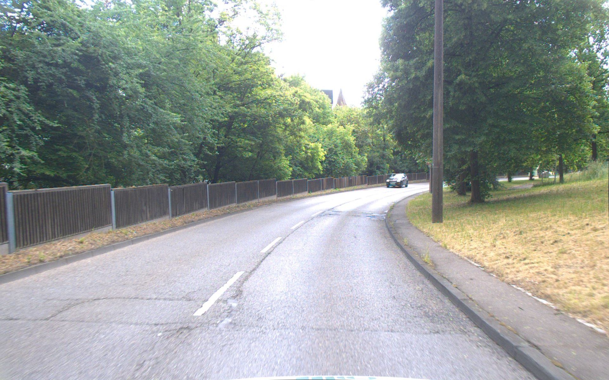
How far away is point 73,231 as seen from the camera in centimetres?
1073

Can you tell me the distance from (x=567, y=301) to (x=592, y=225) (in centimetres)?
532

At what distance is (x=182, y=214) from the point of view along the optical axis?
17.7 metres

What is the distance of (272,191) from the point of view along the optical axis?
3127 cm

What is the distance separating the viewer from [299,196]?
122 ft

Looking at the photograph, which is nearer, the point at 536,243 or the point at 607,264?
the point at 607,264

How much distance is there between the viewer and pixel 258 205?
2689cm

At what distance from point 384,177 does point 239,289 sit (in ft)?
193

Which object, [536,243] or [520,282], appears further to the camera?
[536,243]

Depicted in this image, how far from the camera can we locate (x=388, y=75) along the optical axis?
72.7 ft

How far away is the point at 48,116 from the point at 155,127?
3.93 m

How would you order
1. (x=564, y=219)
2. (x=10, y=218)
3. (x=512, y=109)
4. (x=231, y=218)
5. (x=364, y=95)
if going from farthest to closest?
(x=512, y=109) > (x=364, y=95) > (x=231, y=218) > (x=564, y=219) > (x=10, y=218)

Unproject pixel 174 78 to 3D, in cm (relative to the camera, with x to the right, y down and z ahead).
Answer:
(-506, -390, 1924)

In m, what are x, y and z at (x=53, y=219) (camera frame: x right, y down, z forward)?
(-5.02, 0.61, 10.06)

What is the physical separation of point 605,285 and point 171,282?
242 inches

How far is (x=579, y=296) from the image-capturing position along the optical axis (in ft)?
20.7

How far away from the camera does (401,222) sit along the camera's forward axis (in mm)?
19625

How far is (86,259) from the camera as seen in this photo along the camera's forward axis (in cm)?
1013

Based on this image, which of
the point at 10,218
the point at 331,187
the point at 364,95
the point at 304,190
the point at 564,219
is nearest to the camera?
the point at 10,218

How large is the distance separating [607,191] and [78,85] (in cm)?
1990

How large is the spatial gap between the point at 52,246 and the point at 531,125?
929 inches

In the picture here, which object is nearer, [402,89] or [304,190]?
[402,89]

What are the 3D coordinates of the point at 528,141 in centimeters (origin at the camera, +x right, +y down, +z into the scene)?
(930, -186, 2172)
